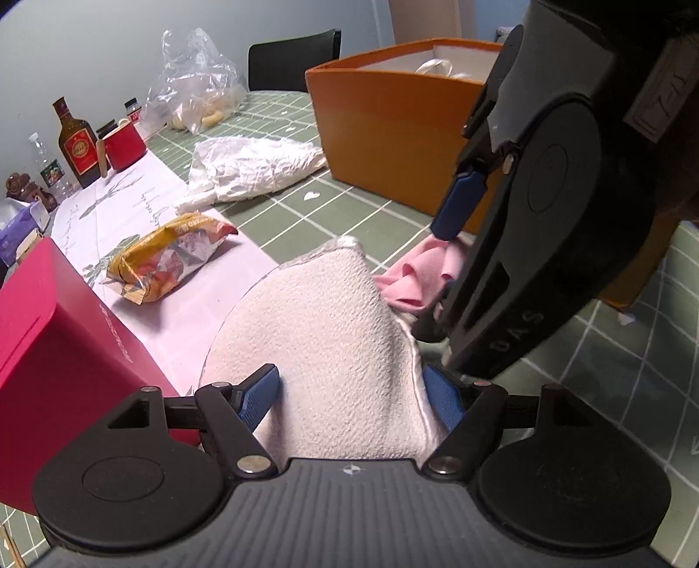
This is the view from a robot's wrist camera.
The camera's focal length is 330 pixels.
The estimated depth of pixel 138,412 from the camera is 7.7 centimeters.
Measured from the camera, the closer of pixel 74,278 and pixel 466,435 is pixel 466,435.
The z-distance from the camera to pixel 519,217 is 7.2 centimeters.
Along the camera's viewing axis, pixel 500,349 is 8.1 centimeters out.
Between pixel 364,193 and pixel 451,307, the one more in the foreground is pixel 451,307.
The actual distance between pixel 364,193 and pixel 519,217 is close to 23.3 centimeters.
